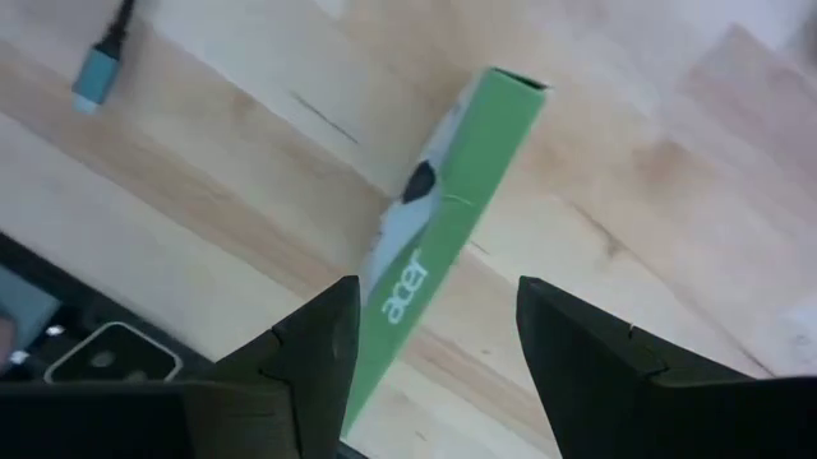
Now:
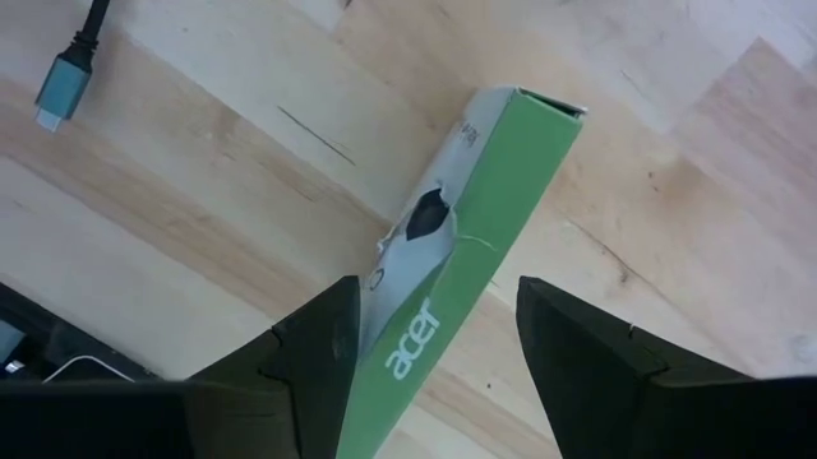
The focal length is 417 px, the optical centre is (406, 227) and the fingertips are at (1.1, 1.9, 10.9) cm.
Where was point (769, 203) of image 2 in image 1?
[751, 179]
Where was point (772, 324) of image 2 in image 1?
[758, 298]
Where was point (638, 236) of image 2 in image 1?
[624, 210]
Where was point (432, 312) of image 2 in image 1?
[421, 263]
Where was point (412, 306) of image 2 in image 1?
[404, 258]
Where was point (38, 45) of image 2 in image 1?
[72, 34]
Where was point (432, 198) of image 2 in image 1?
[423, 167]
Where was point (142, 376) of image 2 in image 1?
[166, 341]
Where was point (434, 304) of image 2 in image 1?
[422, 255]
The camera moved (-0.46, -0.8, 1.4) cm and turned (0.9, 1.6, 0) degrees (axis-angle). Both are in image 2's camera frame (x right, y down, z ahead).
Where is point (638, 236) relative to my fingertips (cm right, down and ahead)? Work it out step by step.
Same point in image 1: (624, 210)
Lens distortion: small
Corrected for the turn = (624, 210) rotated by (-0.9, -1.6, 0) degrees = (609, 217)
Shift in x = 609 - 638 = -29 px
Pixels from centre = 609 - 406 = 203 px
Depth = (focal length · move right - pixels from centre · move ahead) / shift = (417 · (-0.46) - 203 · 1.4) / (-29) = (-191.82 - 284.2) / (-29) = -476.02 / (-29) = 16.4 cm
Right of the camera = (x - centre x) · depth / focal length = (638 - 406) · 16.4 / 417 = 9.1 cm
Down from the camera = (y - centre y) · depth / focal length = (236 - 227) · 16.4 / 417 = 0.4 cm
Offset = (right, down, depth) - fingertips = (9.1, 0.4, 16.4) - (1.1, 1.9, 10.9) = (8.0, -1.5, 5.5) cm
Is that point where the fingertips would close? no
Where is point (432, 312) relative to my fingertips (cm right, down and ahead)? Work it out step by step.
Same point in image 1: (421, 263)
Lens distortion: small
Corrected for the turn = (421, 263) rotated by (-0.9, -1.6, 0) degrees = (409, 270)
Shift in y = 270 - 312 = -42 px
Pixels from centre = 270 - 227 = 43 px
Depth = (focal length · move down - pixels from centre · move ahead) / shift = (417 · (-0.8) - 43 · 1.4) / (-42) = (-333.6 - 60.2) / (-42) = -393.8 / (-42) = 9.4 cm
Right of the camera = (x - centre x) · depth / focal length = (432 - 406) · 9.4 / 417 = 0.6 cm
Down from the camera = (y - centre y) · depth / focal length = (312 - 227) · 9.4 / 417 = 1.9 cm
Offset = (right, down, depth) - fingertips = (0.6, 1.9, 9.4) - (1.1, 1.9, 10.9) = (-0.5, 0.0, -1.5) cm
Is that point where the fingertips would close? yes
